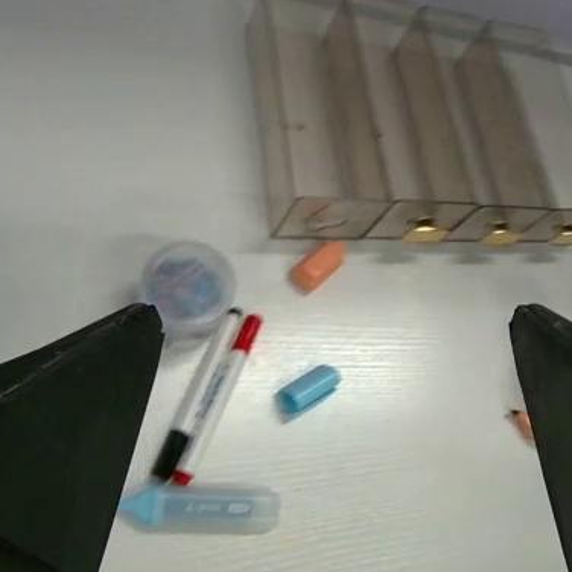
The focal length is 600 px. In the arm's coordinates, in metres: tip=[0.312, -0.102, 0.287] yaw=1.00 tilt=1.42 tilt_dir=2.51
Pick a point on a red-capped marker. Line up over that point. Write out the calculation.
Red-capped marker: pixel (225, 374)
Going straight down, the gripper lands at: (182, 475)
Gap right in the picture ≈ 0.021 m
Gap up in the picture ≈ 0.066 m
Picture right, in the arm's axes = (cos(yaw), sin(yaw)) = (cos(1.00), sin(1.00)) = (0.540, 0.841)
Picture up, in the arm's axes = (-sin(yaw), cos(yaw)) = (-0.841, 0.540)
Move = gap right × picture right + gap up × picture up = 0.021 × (0.540, 0.841) + 0.066 × (-0.841, 0.540) = (-0.044, 0.053) m
Target = tip + move = (0.312, -0.102) + (-0.044, 0.053) = (0.268, -0.049) m
Length of the move = √((-0.044)² + 0.053²) = 0.069 m
Lined up before moving (within 0.02 m)? 0.069 ≥ 0.02, so no
